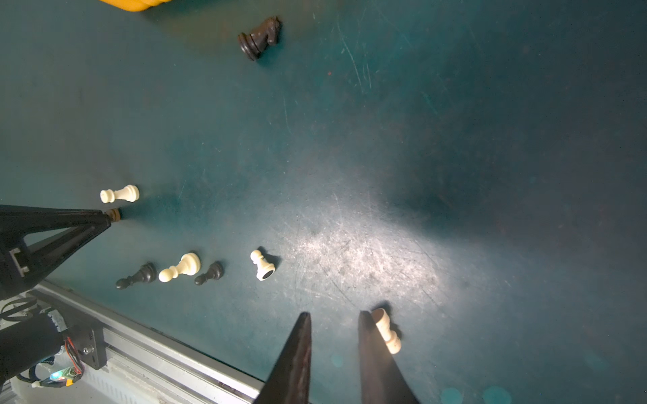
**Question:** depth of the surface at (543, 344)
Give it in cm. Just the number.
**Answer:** 13.8

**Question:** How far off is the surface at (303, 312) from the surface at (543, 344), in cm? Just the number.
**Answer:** 15.4

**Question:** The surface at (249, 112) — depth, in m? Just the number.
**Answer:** 0.191

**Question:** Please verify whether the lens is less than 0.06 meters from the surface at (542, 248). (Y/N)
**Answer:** N.

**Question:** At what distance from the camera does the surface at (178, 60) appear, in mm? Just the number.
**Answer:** 211

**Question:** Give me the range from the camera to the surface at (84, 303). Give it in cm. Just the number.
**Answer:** 33.2

